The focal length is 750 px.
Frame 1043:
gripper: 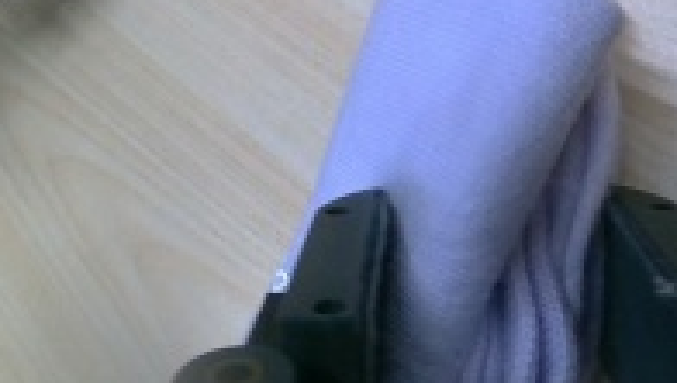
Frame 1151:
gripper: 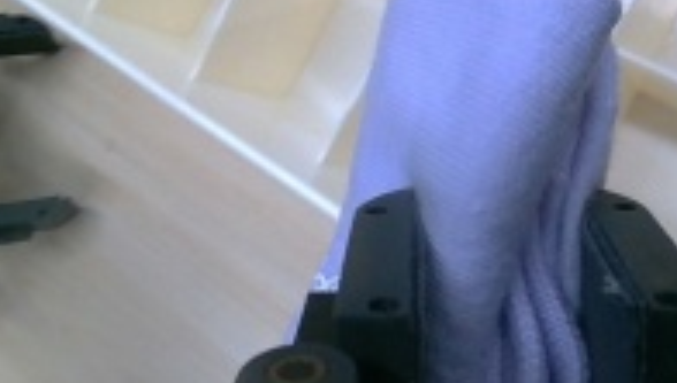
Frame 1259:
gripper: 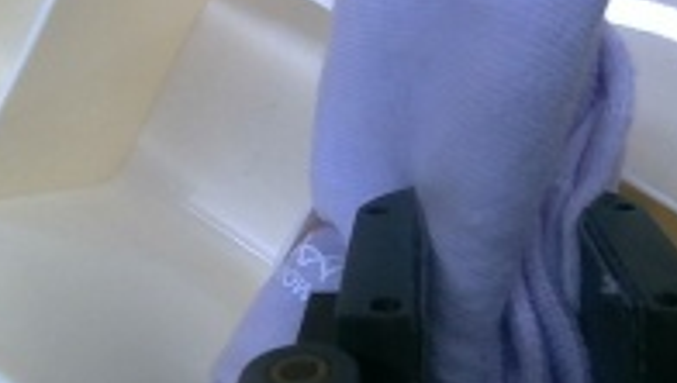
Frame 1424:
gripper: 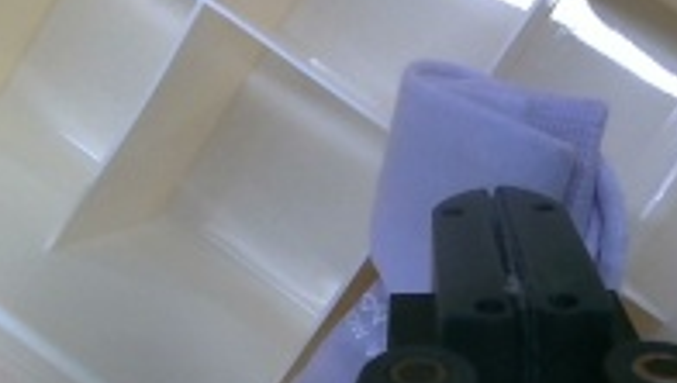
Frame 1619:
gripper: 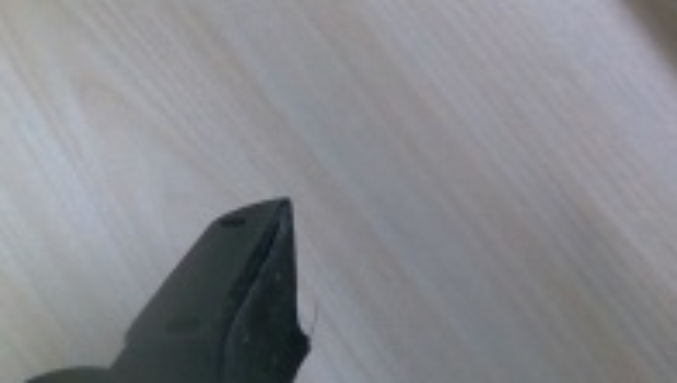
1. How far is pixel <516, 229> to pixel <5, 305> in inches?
5.4 in.
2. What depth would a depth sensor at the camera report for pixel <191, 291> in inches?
3.1 in.
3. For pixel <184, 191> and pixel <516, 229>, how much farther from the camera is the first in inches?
1.0 in.
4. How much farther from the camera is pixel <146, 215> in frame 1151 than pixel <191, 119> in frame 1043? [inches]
5.9 in.
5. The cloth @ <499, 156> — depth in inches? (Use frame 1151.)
3.5 in.
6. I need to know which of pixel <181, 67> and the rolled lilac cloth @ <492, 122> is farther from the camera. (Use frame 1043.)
Pixel <181, 67>.
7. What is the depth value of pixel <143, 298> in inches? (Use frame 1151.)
12.5 in.
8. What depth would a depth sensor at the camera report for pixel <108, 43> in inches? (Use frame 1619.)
7.8 in.
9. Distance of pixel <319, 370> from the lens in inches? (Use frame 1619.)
7.2 in.
